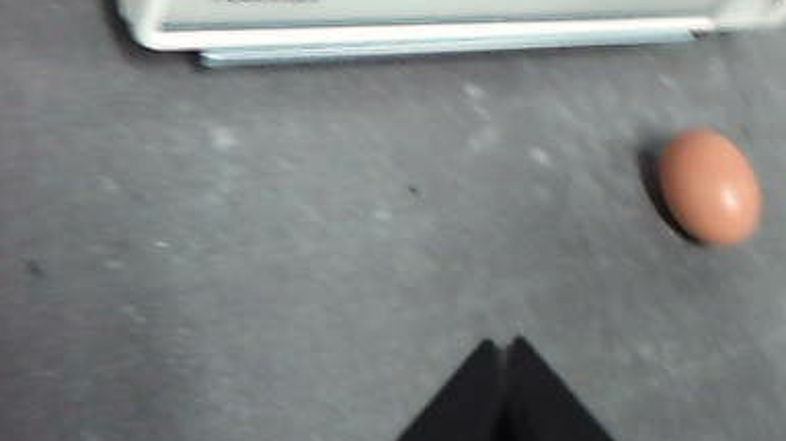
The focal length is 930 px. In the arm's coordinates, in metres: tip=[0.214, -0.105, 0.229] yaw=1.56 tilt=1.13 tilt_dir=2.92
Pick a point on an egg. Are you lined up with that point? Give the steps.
Egg: pixel (713, 185)
Where the gripper would land if lowered straight down: below the image
Offset right in the image ≈ 0.183 m
Offset up in the image ≈ 0.216 m
Image right, in the arm's axes = (cos(yaw), sin(yaw)) = (cos(1.56), sin(1.56)) = (0.011, 1.000)
Image up, in the arm's axes = (-sin(yaw), cos(yaw)) = (-1.000, 0.011)
Move = offset right × image right + offset up × image up = 0.183 × (0.011, 1.000) + 0.216 × (-1.000, 0.011) = (-0.214, 0.185) m
New position = tip + move = (0.214, -0.105) + (-0.214, 0.185) = (0.000, 0.080) m
Length of the move = √((-0.214)² + 0.185²) = 0.283 m
Lined up (within 0.02 m)? 0.283 ≥ 0.02, so no
